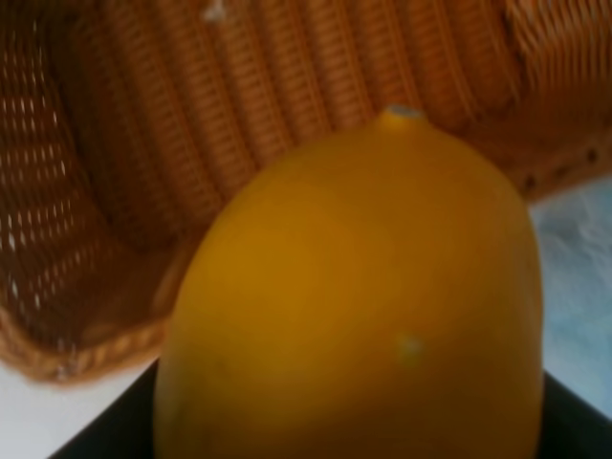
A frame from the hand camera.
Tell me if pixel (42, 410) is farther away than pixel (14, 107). Yes.
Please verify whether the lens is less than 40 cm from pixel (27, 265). Yes.
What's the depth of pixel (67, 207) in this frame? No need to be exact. Roughly 28 cm.
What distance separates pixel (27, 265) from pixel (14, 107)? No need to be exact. Roughly 8 cm.
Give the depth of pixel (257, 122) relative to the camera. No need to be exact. Roughly 30 cm.
